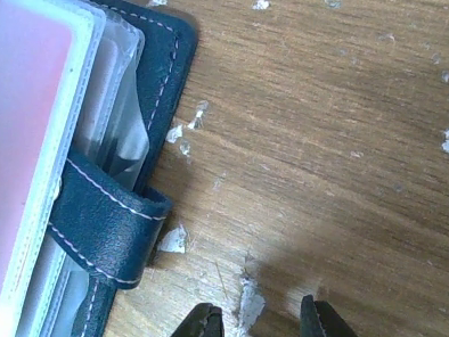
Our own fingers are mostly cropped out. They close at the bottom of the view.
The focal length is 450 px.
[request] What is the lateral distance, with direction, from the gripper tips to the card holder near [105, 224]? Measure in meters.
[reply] From here, 0.035 m to the left.
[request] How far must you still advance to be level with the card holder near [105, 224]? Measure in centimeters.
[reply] 1.3 cm.
